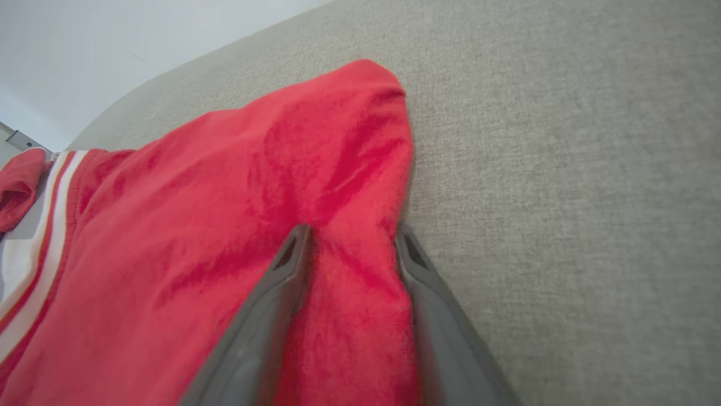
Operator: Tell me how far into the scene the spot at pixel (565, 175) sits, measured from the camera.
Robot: 8.4 cm.
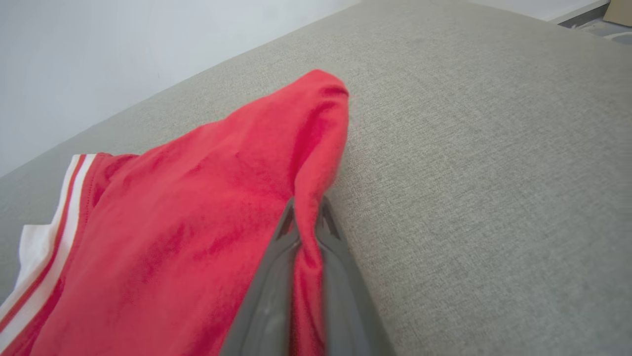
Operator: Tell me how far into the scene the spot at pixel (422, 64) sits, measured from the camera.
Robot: 20.2 cm.
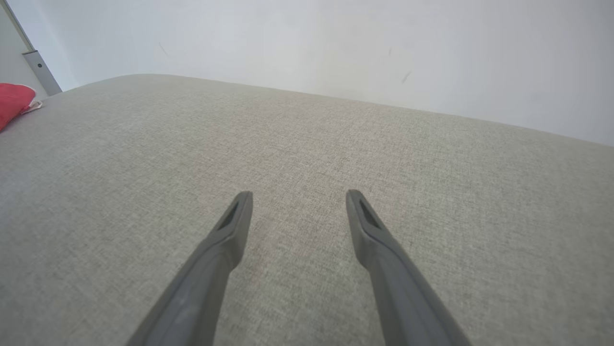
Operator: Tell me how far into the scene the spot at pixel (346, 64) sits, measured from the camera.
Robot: 41.5 cm.
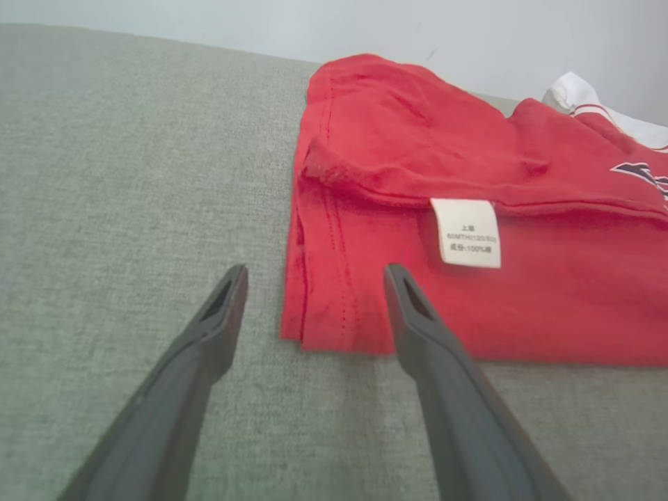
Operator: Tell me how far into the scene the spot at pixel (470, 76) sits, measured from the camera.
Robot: 53.9 cm.
